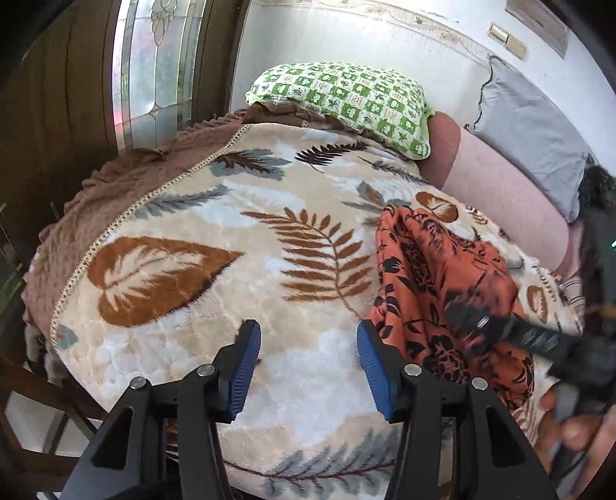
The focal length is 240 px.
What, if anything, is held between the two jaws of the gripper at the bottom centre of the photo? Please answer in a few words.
Nothing; the jaws are open.

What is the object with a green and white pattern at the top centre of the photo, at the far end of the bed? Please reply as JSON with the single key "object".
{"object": "pillow"}

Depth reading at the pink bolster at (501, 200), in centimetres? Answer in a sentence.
Measured from the camera, the pink bolster at (501, 200) is 53.7 centimetres away.

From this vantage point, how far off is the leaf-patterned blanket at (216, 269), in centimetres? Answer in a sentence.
The z-distance from the camera to the leaf-patterned blanket at (216, 269) is 21.9 centimetres.

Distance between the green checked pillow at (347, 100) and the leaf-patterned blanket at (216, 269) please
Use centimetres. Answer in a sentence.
Measured in 3D, the distance from the green checked pillow at (347, 100) to the leaf-patterned blanket at (216, 269) is 52.3 centimetres.

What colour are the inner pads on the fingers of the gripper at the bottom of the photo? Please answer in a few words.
Blue

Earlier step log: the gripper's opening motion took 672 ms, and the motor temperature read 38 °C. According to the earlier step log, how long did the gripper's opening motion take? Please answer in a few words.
672 ms

